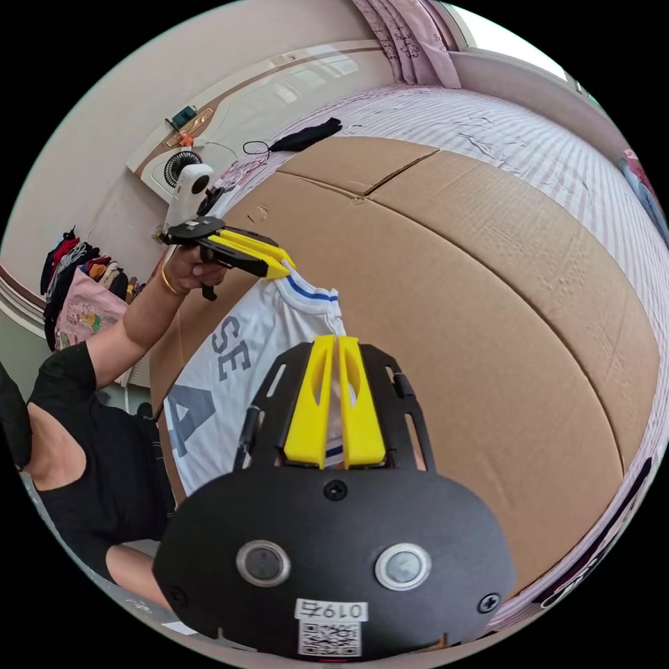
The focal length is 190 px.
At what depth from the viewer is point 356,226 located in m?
0.35

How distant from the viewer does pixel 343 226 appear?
14.19 inches

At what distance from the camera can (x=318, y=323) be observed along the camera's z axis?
0.848 ft

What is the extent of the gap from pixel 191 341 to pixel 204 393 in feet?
0.62

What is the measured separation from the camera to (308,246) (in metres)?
0.38

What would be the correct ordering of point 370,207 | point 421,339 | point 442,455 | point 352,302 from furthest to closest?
point 370,207 > point 352,302 > point 421,339 > point 442,455

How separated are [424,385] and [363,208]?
0.36 m

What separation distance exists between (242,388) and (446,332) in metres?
0.33

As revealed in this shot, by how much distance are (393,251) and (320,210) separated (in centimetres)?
24.3

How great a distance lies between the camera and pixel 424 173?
0.33 m

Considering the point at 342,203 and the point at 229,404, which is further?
the point at 342,203

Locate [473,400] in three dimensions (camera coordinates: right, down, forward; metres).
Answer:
(0.166, 0.073, 0.192)

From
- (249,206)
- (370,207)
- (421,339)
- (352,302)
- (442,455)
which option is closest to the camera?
(442,455)

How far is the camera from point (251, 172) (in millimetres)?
818

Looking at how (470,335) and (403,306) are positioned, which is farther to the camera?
(403,306)

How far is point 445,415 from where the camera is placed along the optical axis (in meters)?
0.20

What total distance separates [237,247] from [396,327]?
0.27 metres

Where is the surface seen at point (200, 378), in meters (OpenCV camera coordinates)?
(-0.302, 0.089, 0.371)

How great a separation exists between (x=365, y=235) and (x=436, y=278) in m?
0.16

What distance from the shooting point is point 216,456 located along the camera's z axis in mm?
294

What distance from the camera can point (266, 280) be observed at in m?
0.34

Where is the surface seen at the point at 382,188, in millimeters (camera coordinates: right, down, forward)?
(108, -341, 358)

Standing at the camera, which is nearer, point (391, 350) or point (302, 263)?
point (391, 350)
